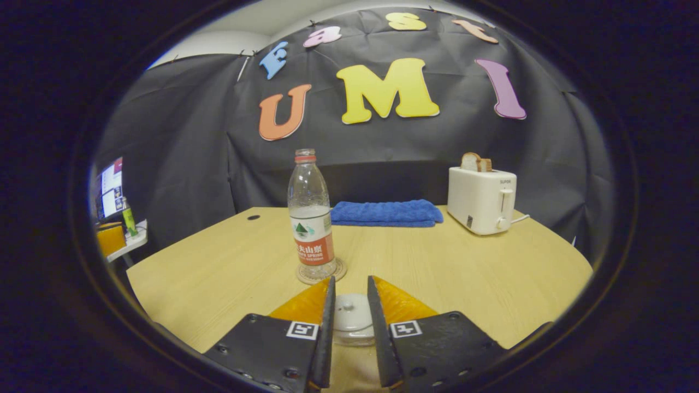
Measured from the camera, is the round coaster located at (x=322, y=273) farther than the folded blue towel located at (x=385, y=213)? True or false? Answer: false
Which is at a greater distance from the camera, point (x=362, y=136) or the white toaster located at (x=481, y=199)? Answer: Point (x=362, y=136) sits farther back.
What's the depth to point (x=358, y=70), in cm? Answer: Around 52.1 cm.
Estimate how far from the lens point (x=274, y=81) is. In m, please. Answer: 0.689 m, roughly.
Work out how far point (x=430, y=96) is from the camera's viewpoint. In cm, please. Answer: Looks like 45.9 cm.
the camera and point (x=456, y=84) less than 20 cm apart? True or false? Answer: false
